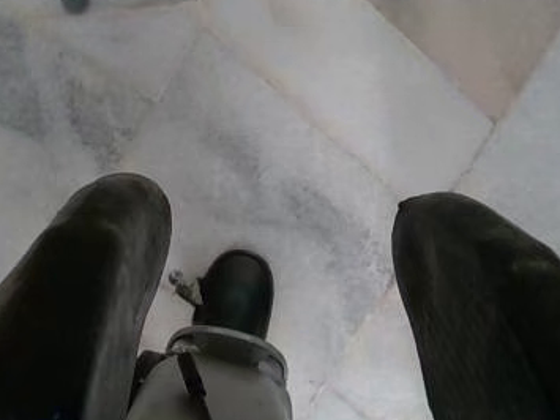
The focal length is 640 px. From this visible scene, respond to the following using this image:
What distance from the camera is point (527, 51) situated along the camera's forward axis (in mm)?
634

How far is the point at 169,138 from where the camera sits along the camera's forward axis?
2.064 ft

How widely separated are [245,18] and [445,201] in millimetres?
564

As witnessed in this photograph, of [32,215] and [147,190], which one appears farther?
[32,215]

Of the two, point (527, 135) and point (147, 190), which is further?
point (527, 135)

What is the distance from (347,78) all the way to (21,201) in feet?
1.160

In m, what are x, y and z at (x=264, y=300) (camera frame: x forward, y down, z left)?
(0.618, 0.087, 0.017)

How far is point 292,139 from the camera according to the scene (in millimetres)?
633

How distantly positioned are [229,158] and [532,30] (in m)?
0.325

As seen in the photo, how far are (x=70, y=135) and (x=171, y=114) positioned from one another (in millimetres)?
105

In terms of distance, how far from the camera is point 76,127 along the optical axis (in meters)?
0.626

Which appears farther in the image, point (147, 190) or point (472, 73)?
point (472, 73)

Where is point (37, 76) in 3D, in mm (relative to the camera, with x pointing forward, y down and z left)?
(622, -136, 249)

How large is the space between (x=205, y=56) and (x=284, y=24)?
0.085 m

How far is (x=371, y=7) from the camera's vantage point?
0.628 metres

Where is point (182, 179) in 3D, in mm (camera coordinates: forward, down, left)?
(632, -31, 100)

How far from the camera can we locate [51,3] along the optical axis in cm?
61.8

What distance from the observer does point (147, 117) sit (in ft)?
2.059

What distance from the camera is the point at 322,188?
0.635 metres

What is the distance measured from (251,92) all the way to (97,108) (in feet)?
0.517

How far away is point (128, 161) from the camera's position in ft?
2.064
